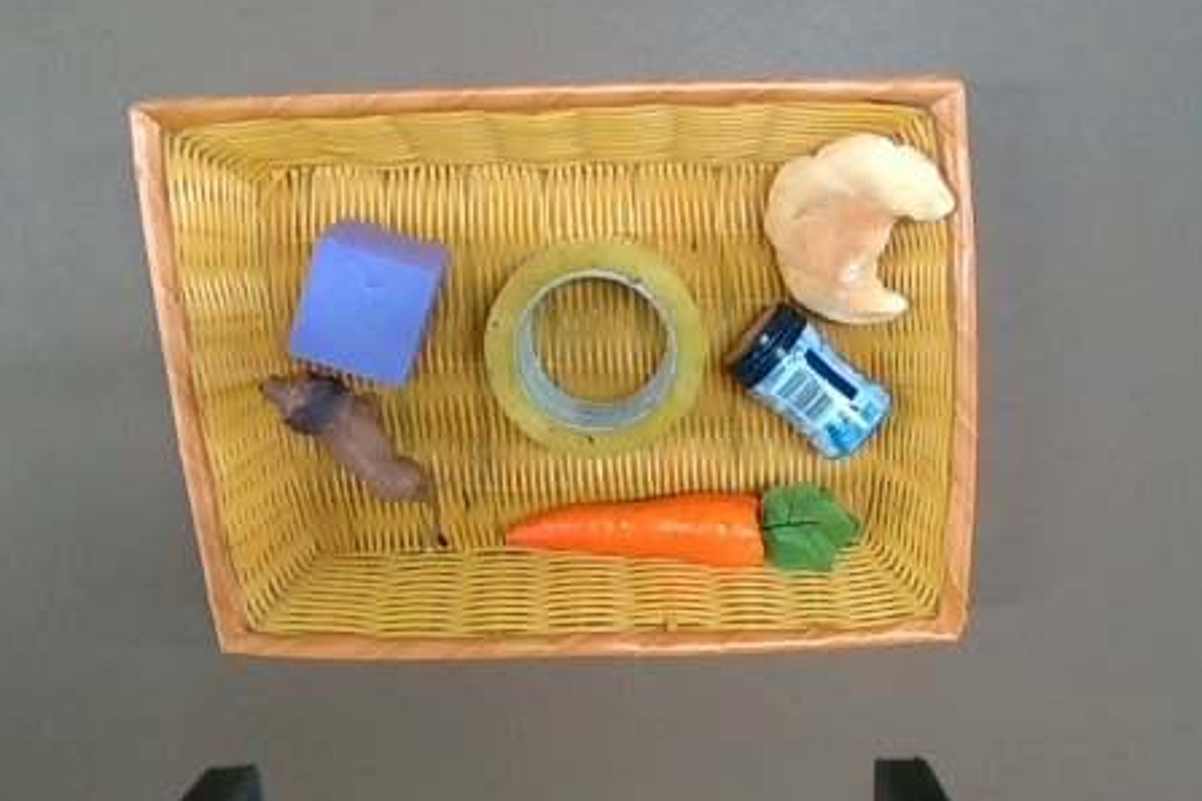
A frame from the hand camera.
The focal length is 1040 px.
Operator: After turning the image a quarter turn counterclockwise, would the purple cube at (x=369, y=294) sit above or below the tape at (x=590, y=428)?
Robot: below
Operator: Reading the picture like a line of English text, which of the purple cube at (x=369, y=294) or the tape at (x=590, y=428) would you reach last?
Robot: the tape
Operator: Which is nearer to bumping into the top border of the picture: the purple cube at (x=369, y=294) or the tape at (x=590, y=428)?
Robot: the purple cube
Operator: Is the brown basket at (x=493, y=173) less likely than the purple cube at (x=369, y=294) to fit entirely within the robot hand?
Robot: yes
